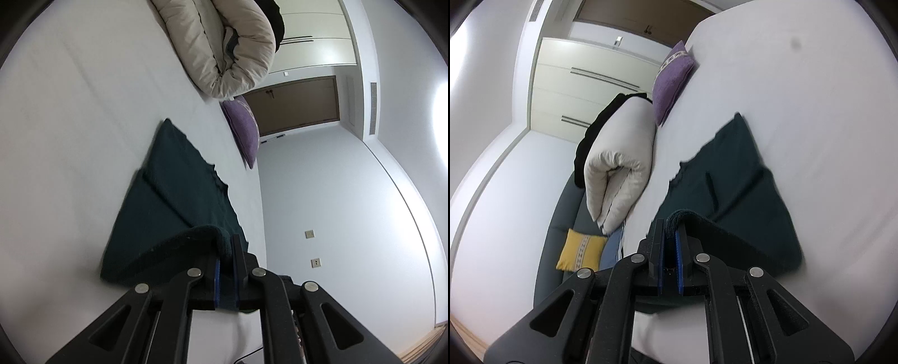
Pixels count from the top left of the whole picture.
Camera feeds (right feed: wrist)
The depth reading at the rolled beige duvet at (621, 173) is 3.2 ft.
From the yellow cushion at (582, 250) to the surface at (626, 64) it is 7.7 ft.
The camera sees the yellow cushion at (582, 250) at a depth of 4.1 ft.
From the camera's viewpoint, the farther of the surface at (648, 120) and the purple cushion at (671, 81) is the surface at (648, 120).
